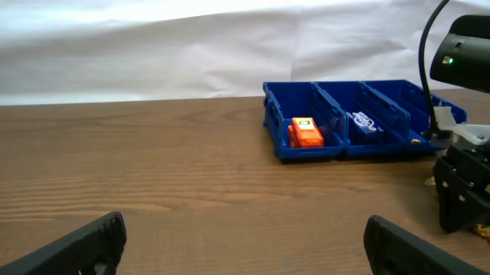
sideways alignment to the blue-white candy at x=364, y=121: Right: 189 mm.
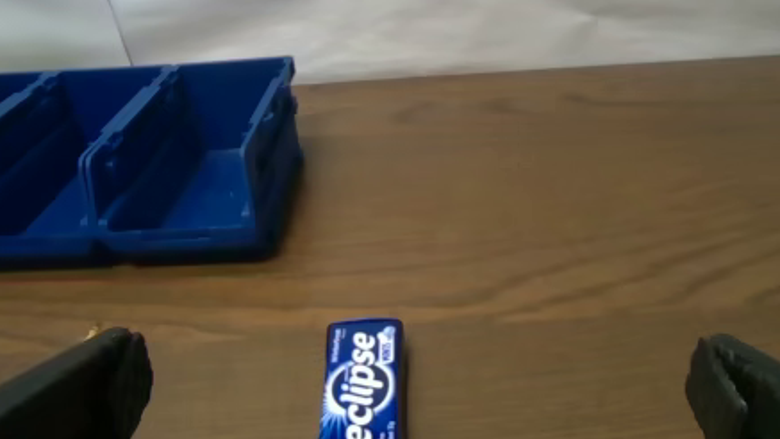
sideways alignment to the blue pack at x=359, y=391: Left: 30 mm.
